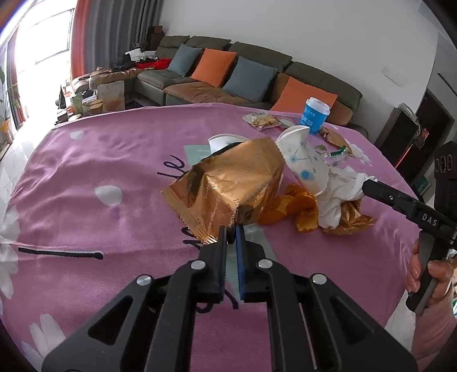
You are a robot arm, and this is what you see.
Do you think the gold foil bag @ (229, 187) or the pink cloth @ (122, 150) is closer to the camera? The gold foil bag
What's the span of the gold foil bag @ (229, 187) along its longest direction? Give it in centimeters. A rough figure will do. 9 centimetres
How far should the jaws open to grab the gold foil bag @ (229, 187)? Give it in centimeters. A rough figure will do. 6 centimetres
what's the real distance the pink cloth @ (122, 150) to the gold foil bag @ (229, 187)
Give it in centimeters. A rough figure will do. 16 centimetres
